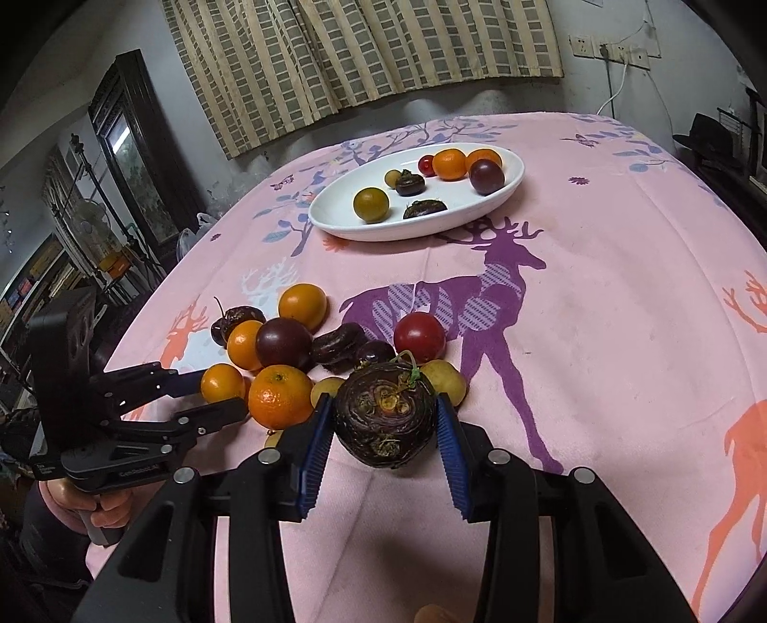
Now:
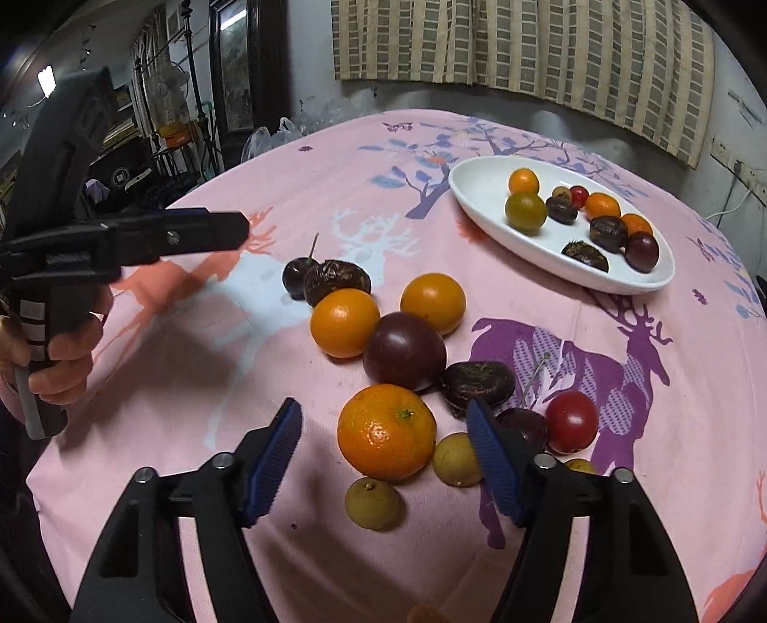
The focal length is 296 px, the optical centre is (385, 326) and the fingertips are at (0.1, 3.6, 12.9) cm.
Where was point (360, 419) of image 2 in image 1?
[253, 392]
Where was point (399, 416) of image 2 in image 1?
[273, 379]
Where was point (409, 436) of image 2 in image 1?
[282, 389]
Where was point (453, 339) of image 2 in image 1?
[326, 324]
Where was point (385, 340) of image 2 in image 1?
[263, 341]
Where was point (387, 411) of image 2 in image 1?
[266, 379]
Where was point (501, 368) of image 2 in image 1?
[345, 324]
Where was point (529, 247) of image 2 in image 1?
[373, 230]
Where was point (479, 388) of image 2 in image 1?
[329, 344]
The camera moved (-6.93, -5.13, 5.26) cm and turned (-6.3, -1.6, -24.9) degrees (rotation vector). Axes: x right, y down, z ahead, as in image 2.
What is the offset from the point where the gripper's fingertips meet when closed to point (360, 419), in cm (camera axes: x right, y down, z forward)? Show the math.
Match in image 1: (253, 392)
Lens distortion: small
Corrected for the turn = (253, 392) rotated by (6.3, 1.6, 24.9) degrees = (255, 301)
Parallax in y = 301 - 419 = -118 px
Pixels from centre = 301 - 326 = -25 px
Depth = (focal length · move down - pixels from centre · move ahead) / parallax = (296 · (-5.13) - (-25) · 5.26) / (-118) = (-1518.48 - (-131.5)) / (-118) = -1386.98 / (-118) = 11.8 cm
Right of the camera = (x - centre x) · depth / focal length = (360 - 385) · 11.8 / 296 = -1.0 cm
Down from the camera = (y - centre y) · depth / focal length = (419 - 326) · 11.8 / 296 = 3.7 cm
From the fingertips = (right, down, depth) - fingertips = (-1.0, 3.7, 11.8) - (0.1, 3.6, 12.9) = (-1.1, 0.1, -1.1) cm
Is that point where the fingertips would close? yes
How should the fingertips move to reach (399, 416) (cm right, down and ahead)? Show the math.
Match in image 1: (273, 379)
Lens distortion: too large to triangulate
Depth by eye ≈ 11.3 cm
Right of the camera = (x - centre x) · depth / focal length = (399 - 385) · 11.3 / 296 = 0.5 cm
Down from the camera = (y - centre y) · depth / focal length = (416 - 326) · 11.3 / 296 = 3.4 cm
From the fingertips = (right, down, depth) - fingertips = (0.5, 3.4, 11.3) - (0.1, 3.6, 12.9) = (0.4, -0.2, -1.6) cm
Is that point where the fingertips would close? yes
